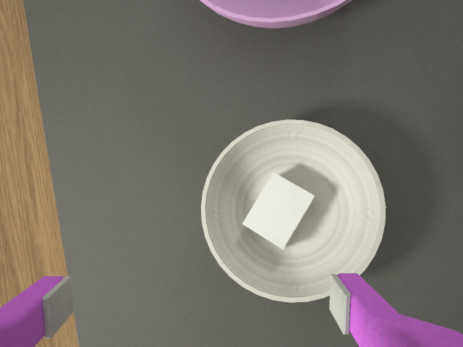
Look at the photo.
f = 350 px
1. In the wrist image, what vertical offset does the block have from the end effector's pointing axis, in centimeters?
up: 0.2 centimetres
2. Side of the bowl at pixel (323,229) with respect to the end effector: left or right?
right
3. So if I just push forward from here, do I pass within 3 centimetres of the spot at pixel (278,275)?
nope
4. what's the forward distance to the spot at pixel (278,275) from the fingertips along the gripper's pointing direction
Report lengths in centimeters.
11.3 centimetres
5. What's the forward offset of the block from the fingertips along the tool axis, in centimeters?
11.8 centimetres
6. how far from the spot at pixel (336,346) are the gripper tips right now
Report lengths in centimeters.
16.3 centimetres
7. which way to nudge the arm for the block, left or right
right
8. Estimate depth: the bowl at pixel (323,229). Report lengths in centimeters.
25.5 centimetres
